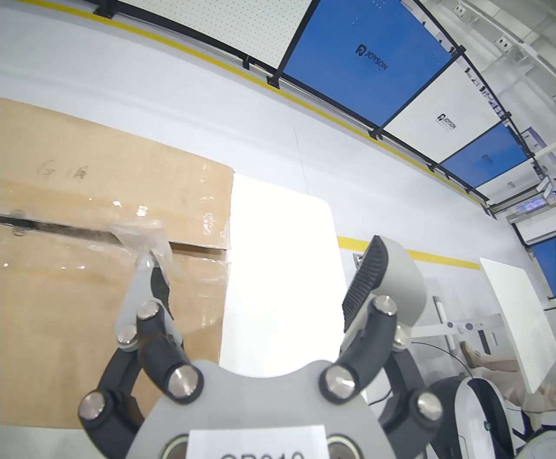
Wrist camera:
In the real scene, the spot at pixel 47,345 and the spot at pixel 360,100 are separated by 2.895m, point to point.
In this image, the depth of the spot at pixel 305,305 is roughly 0.403m.
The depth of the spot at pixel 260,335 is 0.345m.
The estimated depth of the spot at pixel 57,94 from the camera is 0.970m.
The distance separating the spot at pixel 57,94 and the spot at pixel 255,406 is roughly 1.619m.
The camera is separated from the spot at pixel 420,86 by 2.071m.
